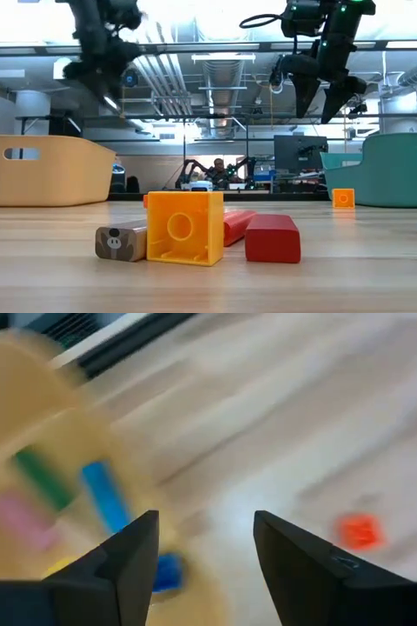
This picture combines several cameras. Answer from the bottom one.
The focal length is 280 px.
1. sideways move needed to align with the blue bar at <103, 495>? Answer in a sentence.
Taken left-right from the claw, the blue bar at <103, 495> is located 9.2 centimeters left.
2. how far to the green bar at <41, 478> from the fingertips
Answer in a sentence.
The green bar at <41, 478> is located 24.2 centimeters from the end effector's fingertips.
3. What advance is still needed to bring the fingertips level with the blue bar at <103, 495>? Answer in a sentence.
The remaining forward travel before the fingers are even with the blue bar at <103, 495> is 17.0 centimeters.
